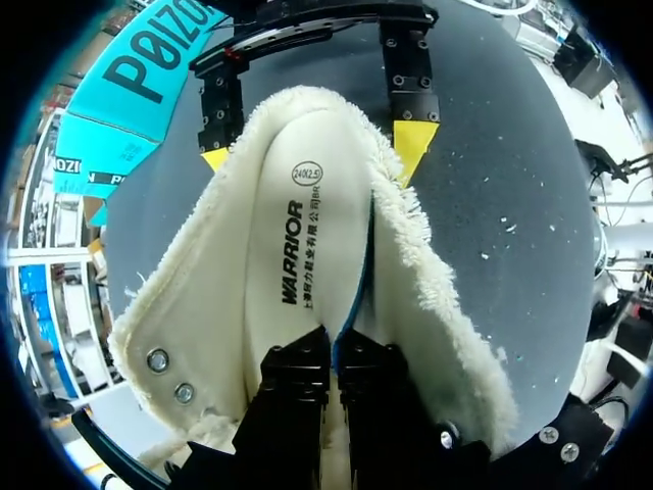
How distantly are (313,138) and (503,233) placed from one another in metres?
0.116

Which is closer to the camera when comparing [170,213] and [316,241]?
[316,241]

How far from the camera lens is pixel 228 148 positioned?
0.090 meters

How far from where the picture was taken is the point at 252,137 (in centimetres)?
8.3

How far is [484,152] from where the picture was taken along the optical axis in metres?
0.096

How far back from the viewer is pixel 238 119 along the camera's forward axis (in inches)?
3.63

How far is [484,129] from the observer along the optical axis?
9.4 centimetres

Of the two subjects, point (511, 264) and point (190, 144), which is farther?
point (190, 144)

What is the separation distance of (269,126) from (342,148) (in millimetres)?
37

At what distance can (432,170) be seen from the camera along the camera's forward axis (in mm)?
105

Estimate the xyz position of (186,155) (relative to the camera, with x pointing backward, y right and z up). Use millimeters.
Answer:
(-154, -143, 93)

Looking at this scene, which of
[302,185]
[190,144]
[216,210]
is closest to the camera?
[216,210]

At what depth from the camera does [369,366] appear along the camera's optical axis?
0.074m

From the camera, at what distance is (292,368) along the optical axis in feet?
0.240

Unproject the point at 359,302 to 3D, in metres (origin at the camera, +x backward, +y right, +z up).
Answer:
(-0.103, 0.011, -0.024)

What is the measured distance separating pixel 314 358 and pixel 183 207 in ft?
0.554

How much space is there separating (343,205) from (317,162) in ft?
0.083

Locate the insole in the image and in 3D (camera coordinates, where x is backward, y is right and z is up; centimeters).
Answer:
(307, 235), at (-10.4, -1.4, 0.9)
